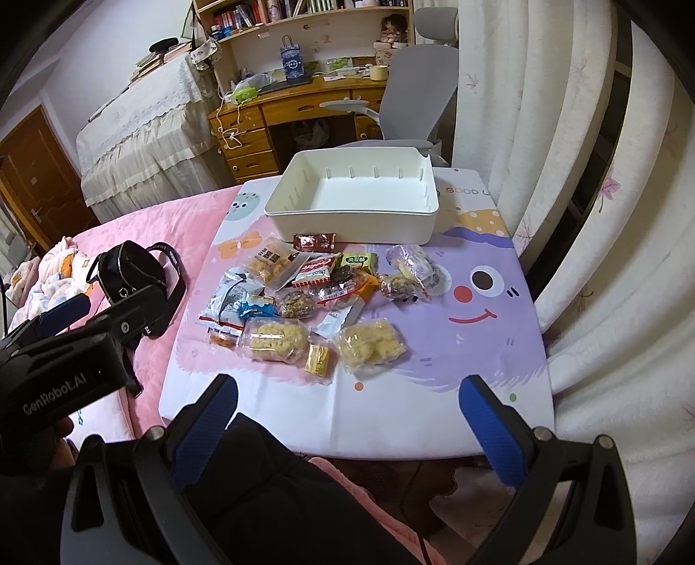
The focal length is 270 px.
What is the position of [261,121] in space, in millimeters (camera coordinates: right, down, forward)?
(-478, -974, 1167)

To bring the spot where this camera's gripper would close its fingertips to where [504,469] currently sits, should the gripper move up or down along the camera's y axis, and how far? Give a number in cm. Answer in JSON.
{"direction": "down", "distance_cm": 2.1}

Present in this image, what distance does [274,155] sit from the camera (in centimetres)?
137.4

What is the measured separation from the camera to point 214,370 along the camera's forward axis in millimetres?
393

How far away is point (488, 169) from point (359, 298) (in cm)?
52.3

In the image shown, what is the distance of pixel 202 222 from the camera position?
811 mm

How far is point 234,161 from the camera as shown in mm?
1389

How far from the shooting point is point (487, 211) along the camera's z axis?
510mm

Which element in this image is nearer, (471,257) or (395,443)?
(395,443)

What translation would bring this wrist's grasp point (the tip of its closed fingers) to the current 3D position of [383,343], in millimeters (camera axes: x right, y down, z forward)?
(47, 25, 232)

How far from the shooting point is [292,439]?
32.7cm

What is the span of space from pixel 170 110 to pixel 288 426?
5.814ft

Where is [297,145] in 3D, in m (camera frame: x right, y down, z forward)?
(-0.351, -1.055, 1.588)

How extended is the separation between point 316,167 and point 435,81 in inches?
21.56

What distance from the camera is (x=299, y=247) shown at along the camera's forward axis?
48.1 cm

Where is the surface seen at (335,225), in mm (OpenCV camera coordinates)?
(-23, -129, 455)

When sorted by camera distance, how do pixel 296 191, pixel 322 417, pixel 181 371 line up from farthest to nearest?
pixel 296 191 > pixel 181 371 > pixel 322 417

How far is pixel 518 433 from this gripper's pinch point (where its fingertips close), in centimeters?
8.4

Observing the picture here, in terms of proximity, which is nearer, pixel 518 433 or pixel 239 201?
pixel 518 433

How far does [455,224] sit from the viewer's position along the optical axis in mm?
496

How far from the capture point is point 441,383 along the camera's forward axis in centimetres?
34.3

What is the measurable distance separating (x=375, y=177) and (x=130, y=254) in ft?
2.354

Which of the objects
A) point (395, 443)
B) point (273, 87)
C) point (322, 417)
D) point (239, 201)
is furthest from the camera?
point (273, 87)

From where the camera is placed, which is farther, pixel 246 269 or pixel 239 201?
pixel 239 201

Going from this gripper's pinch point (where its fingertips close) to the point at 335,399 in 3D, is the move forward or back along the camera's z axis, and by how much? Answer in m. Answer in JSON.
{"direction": "forward", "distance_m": 0.221}

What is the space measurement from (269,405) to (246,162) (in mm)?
1538

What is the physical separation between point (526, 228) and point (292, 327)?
0.445 meters
